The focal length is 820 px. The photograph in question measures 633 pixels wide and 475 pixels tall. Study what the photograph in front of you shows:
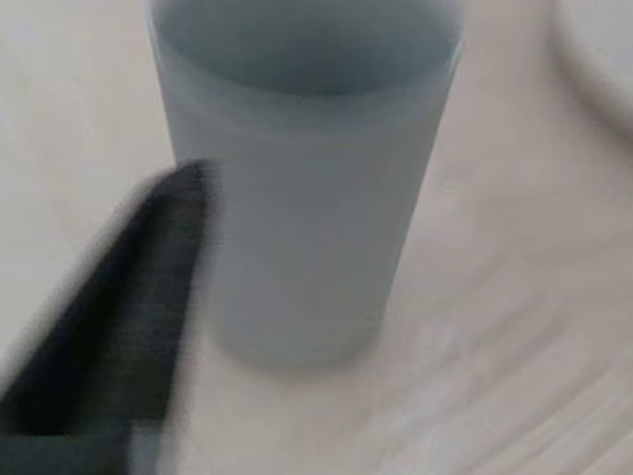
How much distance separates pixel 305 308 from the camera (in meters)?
0.25

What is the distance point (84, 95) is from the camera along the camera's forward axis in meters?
0.38

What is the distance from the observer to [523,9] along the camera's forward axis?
453mm

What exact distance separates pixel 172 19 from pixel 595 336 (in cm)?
18.5

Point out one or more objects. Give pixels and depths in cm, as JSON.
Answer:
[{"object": "cup", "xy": [302, 147], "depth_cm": 19.2}]

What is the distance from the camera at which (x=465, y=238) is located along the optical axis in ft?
1.08

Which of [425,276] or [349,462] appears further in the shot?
[425,276]

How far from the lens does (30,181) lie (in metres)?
0.34

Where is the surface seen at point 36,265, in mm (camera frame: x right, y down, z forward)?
(-99, 10, 305)

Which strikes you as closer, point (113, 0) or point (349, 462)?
point (349, 462)

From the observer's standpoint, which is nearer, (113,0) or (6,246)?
(6,246)

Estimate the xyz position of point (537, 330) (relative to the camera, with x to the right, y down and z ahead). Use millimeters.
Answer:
(81, 34, 297)

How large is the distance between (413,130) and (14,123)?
0.728ft

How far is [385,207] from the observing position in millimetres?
223

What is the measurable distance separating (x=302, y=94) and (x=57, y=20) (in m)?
0.22

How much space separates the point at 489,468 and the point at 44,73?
10.50 inches

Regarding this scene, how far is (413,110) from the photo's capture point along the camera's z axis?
0.20m

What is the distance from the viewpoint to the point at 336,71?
0.809 ft
